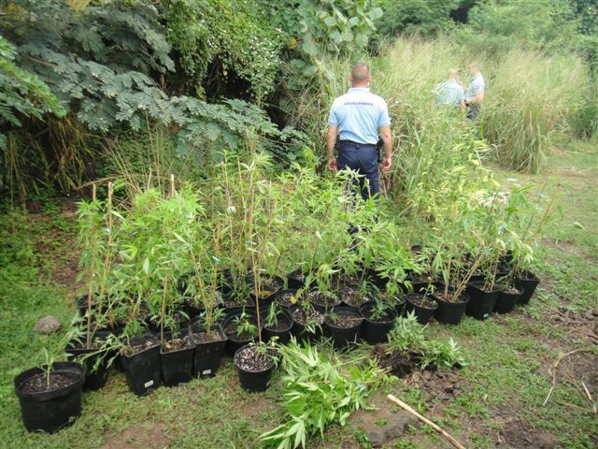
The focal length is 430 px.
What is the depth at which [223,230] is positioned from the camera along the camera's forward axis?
2.90 m

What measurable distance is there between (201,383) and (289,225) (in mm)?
1239

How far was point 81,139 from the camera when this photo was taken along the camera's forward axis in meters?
4.44

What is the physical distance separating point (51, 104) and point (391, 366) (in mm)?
2587

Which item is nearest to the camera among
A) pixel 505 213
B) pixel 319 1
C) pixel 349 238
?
pixel 349 238

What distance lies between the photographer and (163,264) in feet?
7.75

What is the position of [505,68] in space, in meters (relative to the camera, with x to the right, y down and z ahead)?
(4.56, -3.44, 9.43)

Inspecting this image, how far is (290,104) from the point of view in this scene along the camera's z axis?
629 centimetres

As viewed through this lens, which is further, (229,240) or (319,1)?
(319,1)

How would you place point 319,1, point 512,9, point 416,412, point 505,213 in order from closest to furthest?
1. point 416,412
2. point 505,213
3. point 319,1
4. point 512,9

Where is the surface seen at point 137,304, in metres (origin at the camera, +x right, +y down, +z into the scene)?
(-0.95, 0.47, 2.53)

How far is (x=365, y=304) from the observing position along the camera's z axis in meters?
3.28

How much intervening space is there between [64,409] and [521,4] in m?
18.1

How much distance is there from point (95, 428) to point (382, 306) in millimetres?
1969

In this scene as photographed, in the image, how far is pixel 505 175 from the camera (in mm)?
8133

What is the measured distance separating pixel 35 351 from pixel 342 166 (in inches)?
129

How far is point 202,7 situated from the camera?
468cm

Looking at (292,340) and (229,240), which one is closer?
(292,340)

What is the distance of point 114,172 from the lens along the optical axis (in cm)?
486

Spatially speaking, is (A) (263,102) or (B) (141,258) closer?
(B) (141,258)

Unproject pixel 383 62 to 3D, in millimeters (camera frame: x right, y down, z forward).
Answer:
(1339, -2566, 6750)

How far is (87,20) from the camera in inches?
138

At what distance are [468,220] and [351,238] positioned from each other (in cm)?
93
